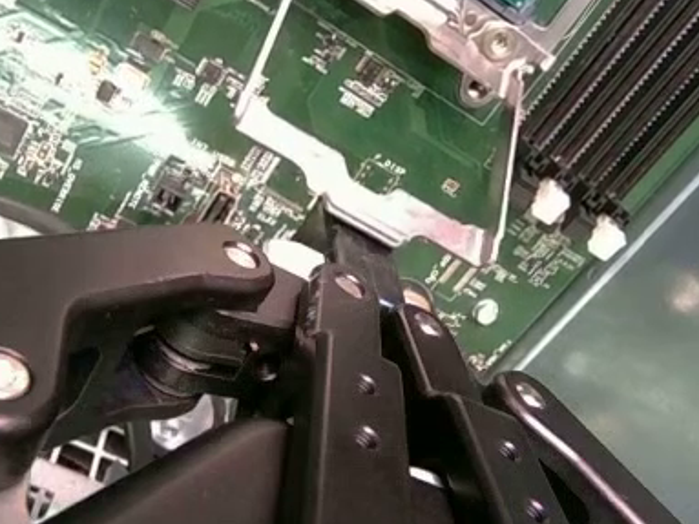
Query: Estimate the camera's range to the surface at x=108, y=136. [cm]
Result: ~18.7 cm
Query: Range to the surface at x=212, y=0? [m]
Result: ~0.174 m
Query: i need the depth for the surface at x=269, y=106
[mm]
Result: ~188 mm
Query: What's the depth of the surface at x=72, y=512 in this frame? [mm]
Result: ~65 mm
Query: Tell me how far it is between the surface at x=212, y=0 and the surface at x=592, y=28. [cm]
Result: ~9.4 cm
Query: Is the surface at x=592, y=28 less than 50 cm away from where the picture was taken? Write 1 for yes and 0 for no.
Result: 1
